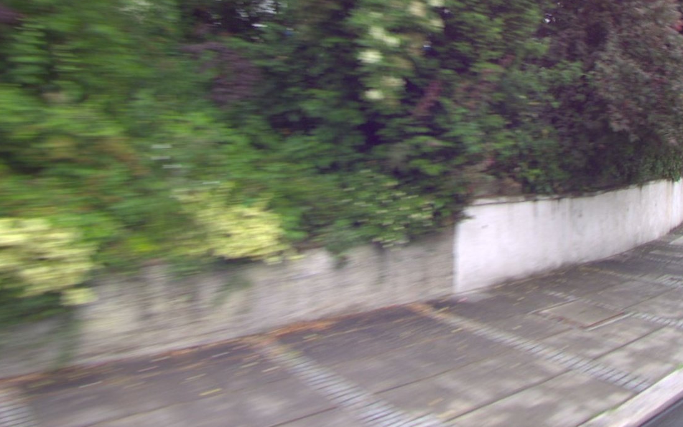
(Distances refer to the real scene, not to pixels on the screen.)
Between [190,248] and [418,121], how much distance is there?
2401 mm

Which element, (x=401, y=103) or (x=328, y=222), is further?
(x=401, y=103)

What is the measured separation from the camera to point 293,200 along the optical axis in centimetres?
529

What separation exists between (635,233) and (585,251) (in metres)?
2.04

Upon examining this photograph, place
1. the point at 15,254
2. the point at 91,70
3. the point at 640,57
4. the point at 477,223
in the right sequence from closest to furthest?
the point at 15,254 < the point at 91,70 < the point at 477,223 < the point at 640,57

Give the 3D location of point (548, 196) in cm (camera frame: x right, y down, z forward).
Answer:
(253, -20, 734)

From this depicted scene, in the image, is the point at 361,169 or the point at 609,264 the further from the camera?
the point at 609,264

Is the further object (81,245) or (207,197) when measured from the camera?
(207,197)

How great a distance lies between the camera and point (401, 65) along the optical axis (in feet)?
18.9

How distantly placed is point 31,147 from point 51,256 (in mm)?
844

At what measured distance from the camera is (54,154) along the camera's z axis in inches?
159

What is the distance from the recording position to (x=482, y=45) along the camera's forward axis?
5603 mm

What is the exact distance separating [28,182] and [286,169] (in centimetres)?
219

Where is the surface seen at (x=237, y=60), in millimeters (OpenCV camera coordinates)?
(-946, -1350, 5674)

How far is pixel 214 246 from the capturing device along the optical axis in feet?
15.2

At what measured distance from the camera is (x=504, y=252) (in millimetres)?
6801

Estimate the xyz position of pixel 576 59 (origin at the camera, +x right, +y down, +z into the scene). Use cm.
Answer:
(296, -185, 741)

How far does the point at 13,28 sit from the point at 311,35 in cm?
226

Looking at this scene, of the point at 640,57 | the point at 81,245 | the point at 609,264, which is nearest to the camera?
the point at 81,245

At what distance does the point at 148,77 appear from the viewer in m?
6.02

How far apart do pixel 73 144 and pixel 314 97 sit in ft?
9.67

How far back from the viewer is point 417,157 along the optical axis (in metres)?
5.66

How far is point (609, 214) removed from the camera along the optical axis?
341 inches
